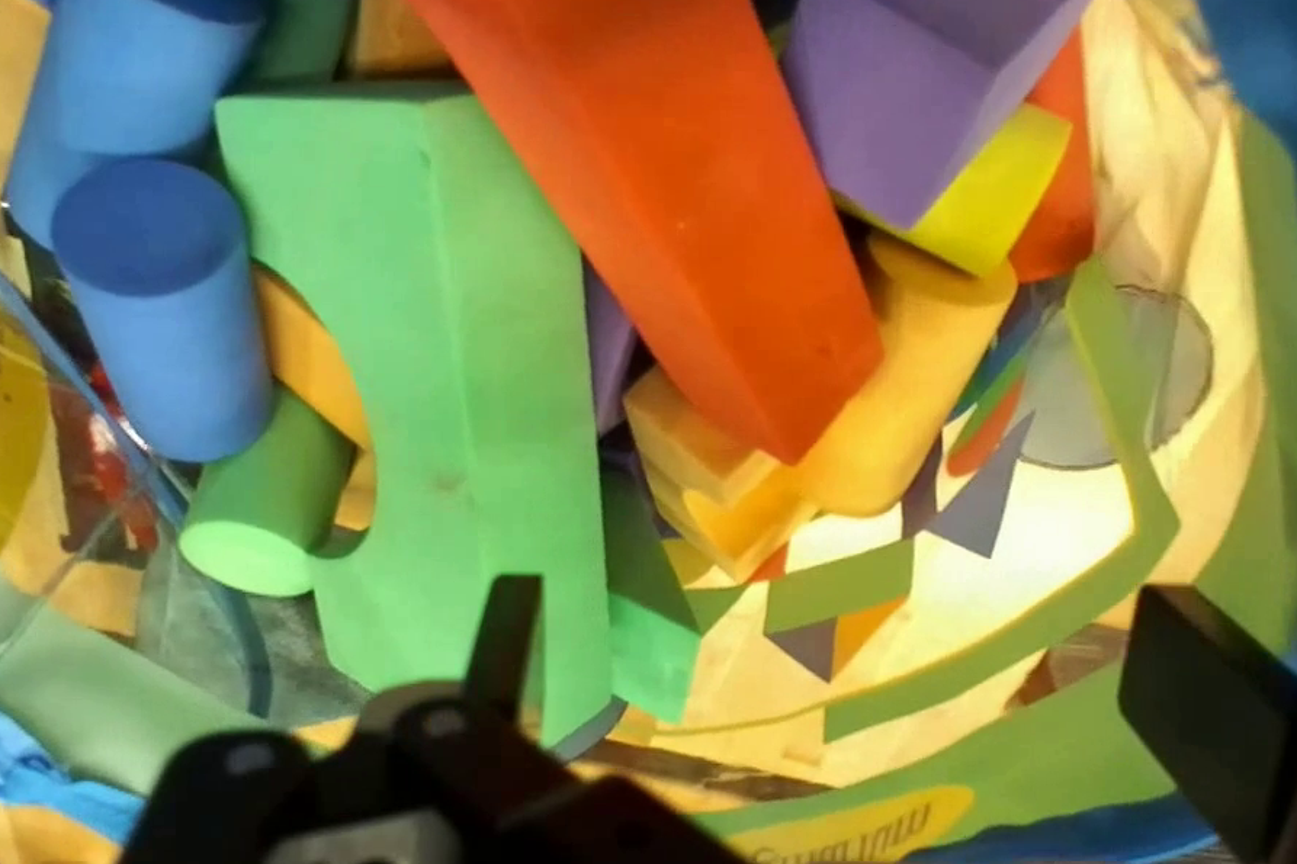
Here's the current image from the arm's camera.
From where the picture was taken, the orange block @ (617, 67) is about 0.179 m away.
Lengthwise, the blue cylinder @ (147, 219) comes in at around 0.077 m.
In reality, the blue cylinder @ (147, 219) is 0.039 m wide.
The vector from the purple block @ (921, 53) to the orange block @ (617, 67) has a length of 0.057 m.
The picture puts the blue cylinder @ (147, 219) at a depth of 0.237 m.
